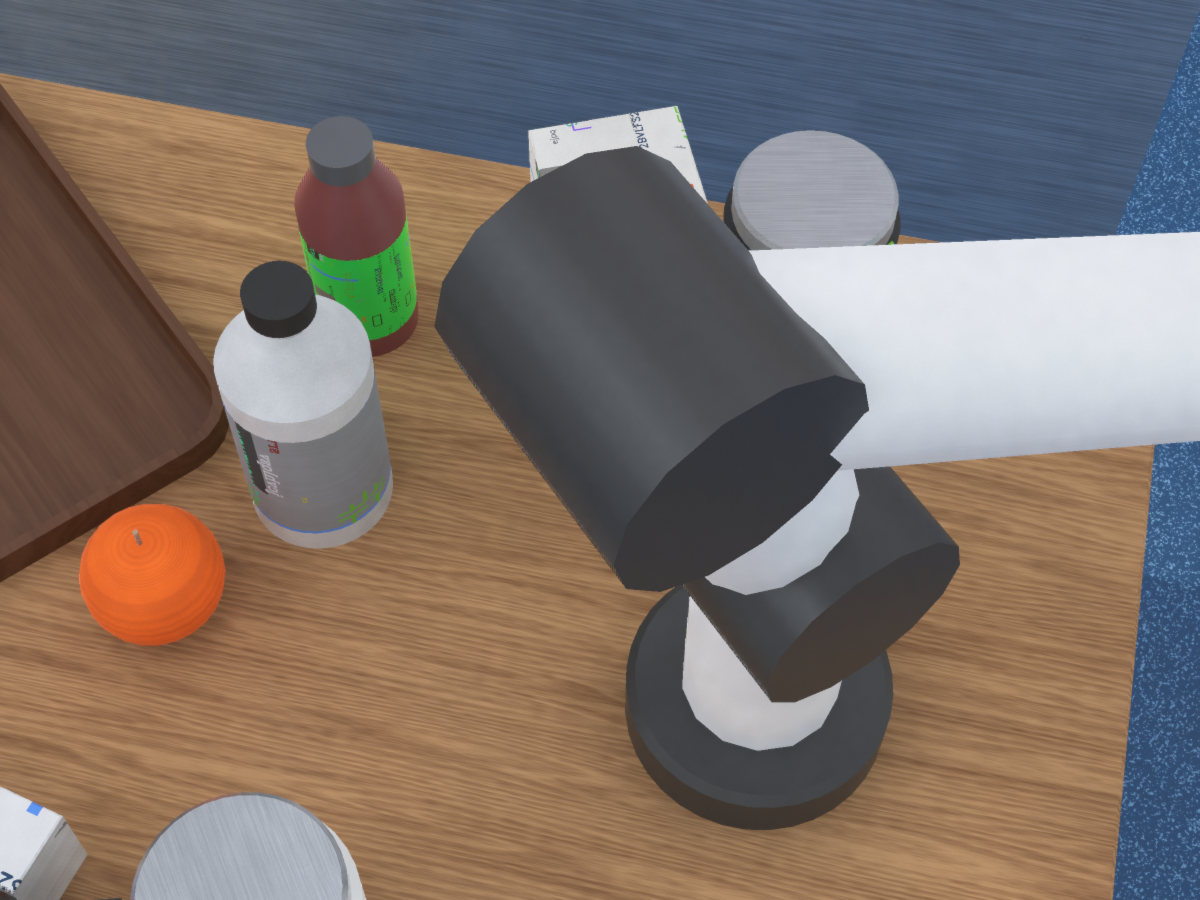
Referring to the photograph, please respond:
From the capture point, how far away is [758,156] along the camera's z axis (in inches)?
35.62

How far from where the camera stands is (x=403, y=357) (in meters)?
0.978

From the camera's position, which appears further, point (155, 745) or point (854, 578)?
point (155, 745)

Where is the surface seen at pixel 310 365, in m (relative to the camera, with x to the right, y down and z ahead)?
(-0.121, -0.035, 0.817)

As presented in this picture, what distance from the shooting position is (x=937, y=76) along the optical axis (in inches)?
49.17

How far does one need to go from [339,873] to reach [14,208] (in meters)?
0.467

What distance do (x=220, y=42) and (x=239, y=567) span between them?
1.916 ft

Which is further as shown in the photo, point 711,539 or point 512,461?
point 512,461

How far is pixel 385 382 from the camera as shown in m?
0.970

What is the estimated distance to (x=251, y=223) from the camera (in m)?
1.021

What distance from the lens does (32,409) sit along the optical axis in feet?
3.141

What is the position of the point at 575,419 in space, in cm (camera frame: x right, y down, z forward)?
(-0.7, -0.8, 53.6)

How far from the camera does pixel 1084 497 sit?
3.077 feet

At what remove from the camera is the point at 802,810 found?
32.81 inches

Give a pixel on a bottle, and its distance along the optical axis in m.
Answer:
[357,232], 0.895 m

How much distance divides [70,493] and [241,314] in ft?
0.530

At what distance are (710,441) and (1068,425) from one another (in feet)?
0.451

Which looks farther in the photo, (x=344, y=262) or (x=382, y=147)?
(x=382, y=147)
